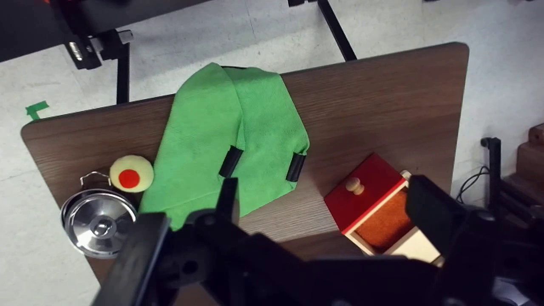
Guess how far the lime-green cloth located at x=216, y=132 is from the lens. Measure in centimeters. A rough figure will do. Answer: 45 cm
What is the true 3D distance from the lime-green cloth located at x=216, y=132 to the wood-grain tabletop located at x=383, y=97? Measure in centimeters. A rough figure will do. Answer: 25 cm
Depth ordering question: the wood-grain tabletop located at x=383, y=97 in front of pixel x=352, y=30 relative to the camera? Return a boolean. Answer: true
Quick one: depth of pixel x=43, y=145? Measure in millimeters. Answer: 424 mm
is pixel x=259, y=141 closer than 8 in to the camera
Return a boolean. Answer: false
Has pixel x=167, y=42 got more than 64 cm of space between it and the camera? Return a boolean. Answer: true
